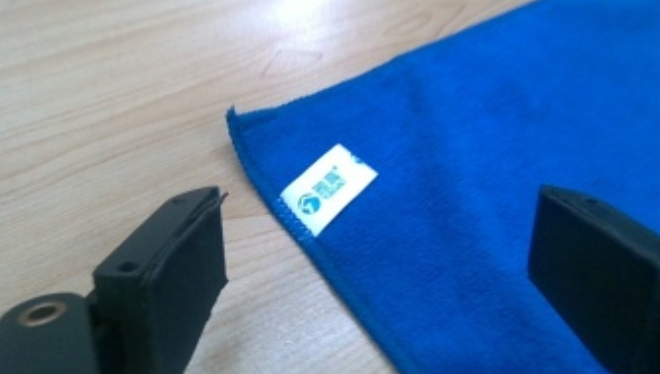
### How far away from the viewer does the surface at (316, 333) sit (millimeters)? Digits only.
132

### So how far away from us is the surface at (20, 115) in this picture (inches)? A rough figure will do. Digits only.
6

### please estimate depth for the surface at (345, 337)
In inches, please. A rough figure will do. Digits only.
5

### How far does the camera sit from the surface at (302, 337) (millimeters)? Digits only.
131

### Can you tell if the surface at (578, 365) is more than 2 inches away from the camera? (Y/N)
Y

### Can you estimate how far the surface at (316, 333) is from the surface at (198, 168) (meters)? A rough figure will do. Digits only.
0.07

